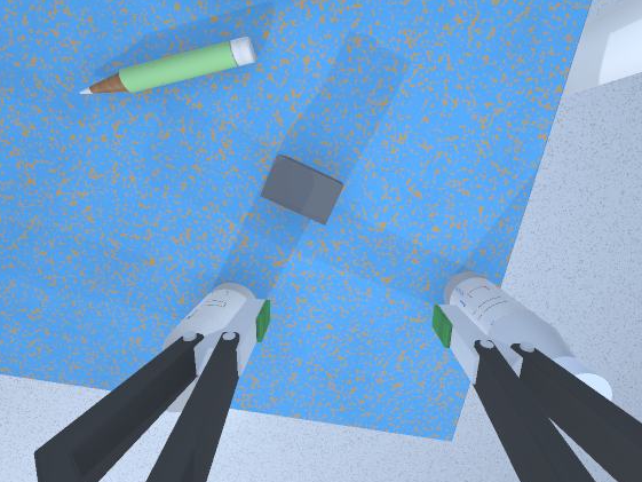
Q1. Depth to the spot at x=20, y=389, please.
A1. Roughly 1121mm from the viewpoint.

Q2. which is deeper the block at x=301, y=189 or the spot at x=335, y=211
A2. The spot at x=335, y=211 is the farther one.

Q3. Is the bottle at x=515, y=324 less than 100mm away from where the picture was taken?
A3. no

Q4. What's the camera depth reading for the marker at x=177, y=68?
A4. 217mm.

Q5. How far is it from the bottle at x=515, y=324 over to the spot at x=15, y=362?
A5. My estimate is 441mm.

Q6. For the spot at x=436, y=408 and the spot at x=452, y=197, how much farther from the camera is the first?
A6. Looks like 51mm.

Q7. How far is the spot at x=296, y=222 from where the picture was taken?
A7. That's 258mm.

